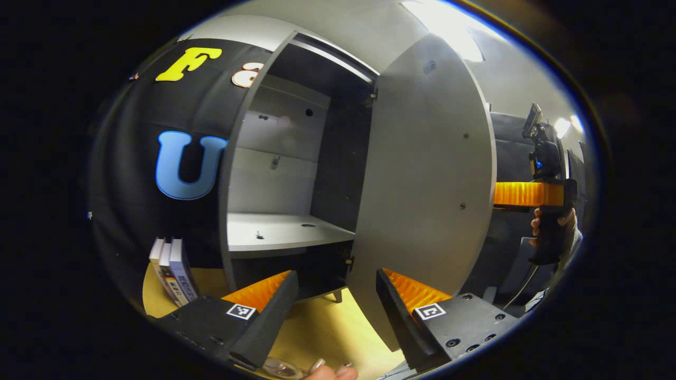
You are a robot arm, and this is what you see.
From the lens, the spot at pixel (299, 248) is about 669 millimetres away.
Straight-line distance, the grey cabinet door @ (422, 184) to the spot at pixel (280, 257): 583 millimetres.
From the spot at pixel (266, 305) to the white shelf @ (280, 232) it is 329 millimetres.
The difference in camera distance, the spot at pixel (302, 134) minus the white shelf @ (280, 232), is 231 millimetres.
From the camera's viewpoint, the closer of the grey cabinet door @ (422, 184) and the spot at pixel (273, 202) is the grey cabinet door @ (422, 184).
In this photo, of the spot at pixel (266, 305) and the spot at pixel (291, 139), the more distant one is the spot at pixel (291, 139).
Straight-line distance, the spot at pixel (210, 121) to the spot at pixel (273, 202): 490 millimetres.
